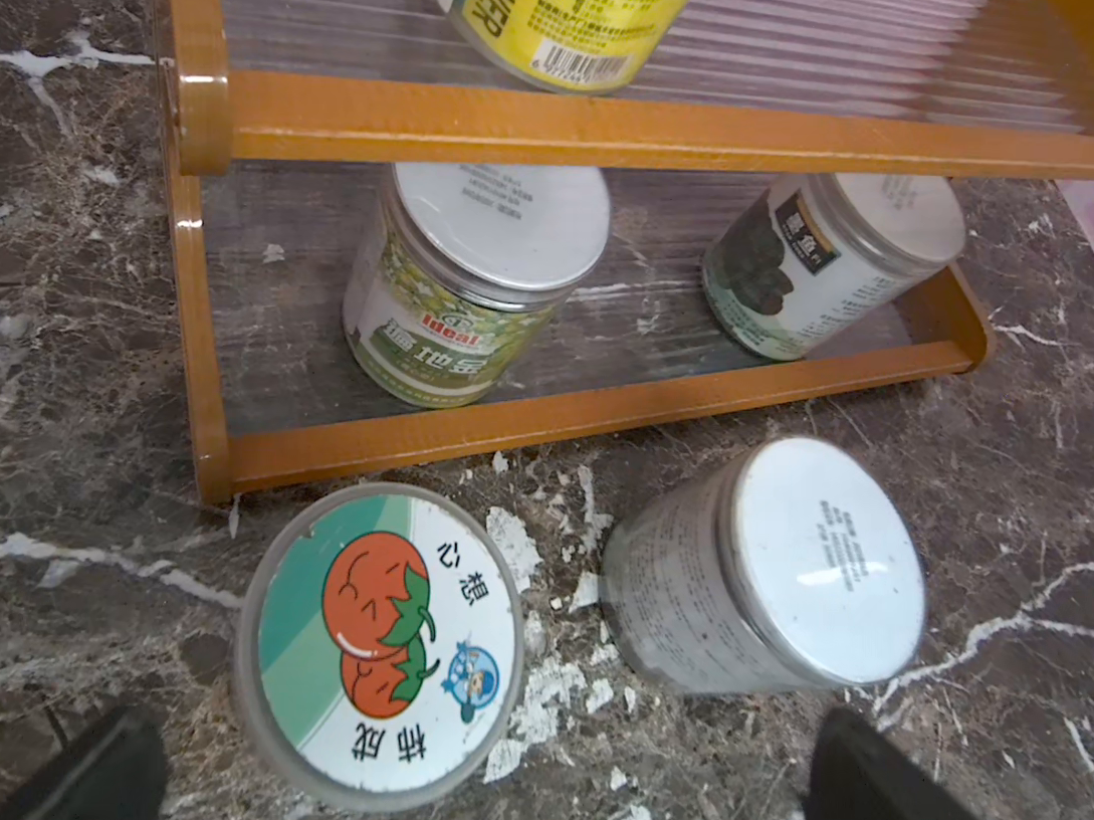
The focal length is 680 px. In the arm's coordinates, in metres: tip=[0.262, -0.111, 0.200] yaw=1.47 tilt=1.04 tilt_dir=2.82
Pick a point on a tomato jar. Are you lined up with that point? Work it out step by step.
Tomato jar: pixel (383, 646)
Spot straight below the gripper: (349, 762)
Error right in the picture ≈ 0.006 m
Error up in the picture ≈ 0.027 m
Picture right, in the arm's axes = (cos(yaw), sin(yaw)) = (cos(1.47), sin(1.47)) = (0.101, 0.995)
Picture up, in the arm's axes = (-sin(yaw), cos(yaw)) = (-0.995, 0.101)
Move = error right × picture right + error up × picture up = 0.006 × (0.101, 0.995) + 0.027 × (-0.995, 0.101) = (-0.026, 0.009) m
Target = tip + move = (0.262, -0.111) + (-0.026, 0.009) = (0.236, -0.102) m
Distance to move = √((-0.026)² + 0.009²) = 0.028 m
Lined up (within 0.02 m)? 0.028 ≥ 0.02, so no
